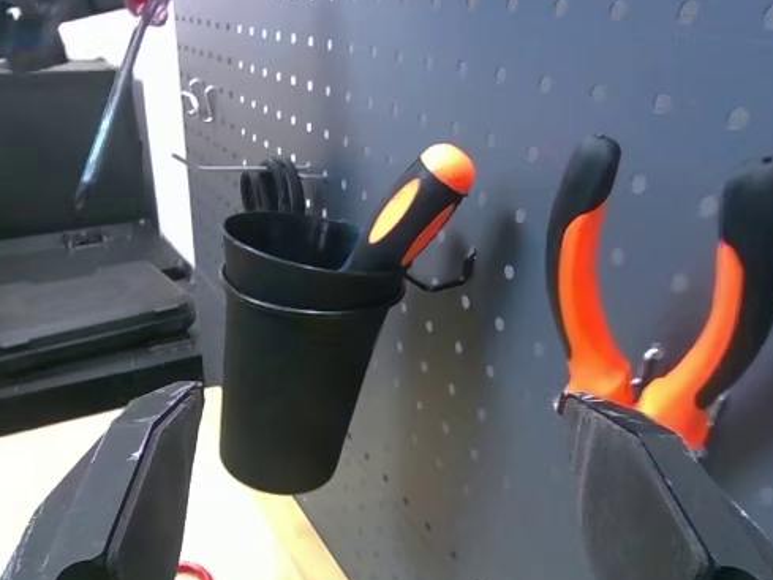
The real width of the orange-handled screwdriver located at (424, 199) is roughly 23 mm.
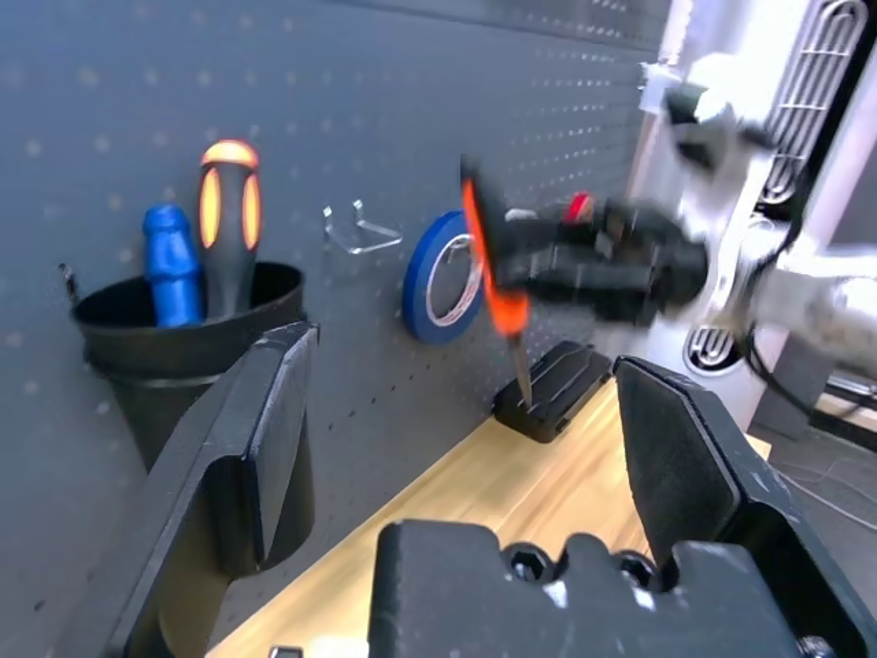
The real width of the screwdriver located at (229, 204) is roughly 26 mm.
